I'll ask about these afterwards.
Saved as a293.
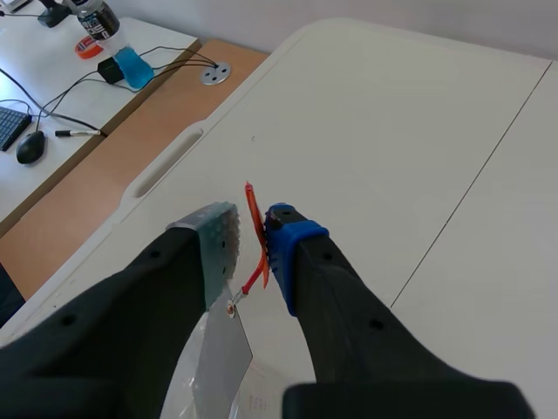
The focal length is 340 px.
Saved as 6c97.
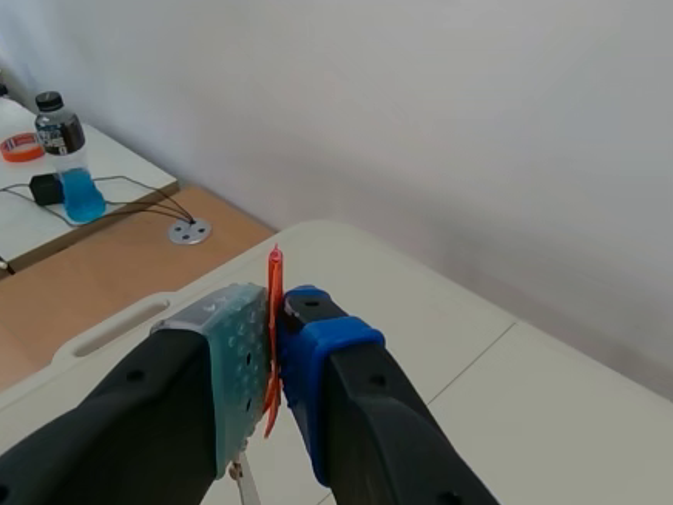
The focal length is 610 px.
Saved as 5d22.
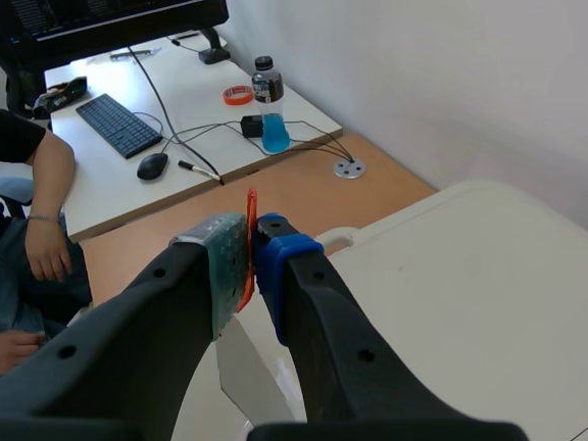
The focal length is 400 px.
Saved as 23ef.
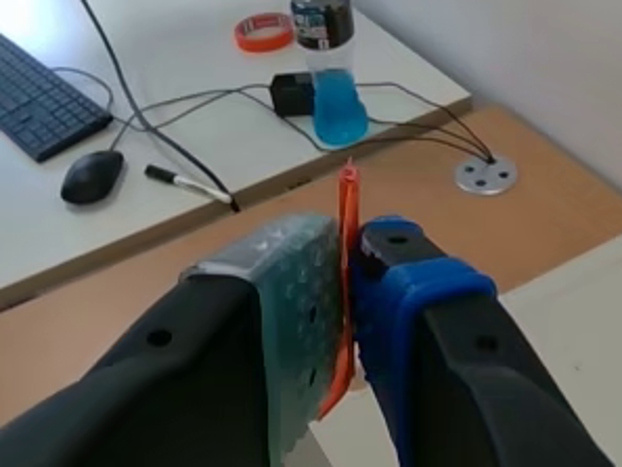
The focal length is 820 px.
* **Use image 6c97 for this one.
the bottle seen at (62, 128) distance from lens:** 979 millimeters
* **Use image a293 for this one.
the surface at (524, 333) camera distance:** 219 millimeters
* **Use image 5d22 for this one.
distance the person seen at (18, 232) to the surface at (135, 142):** 363 millimeters
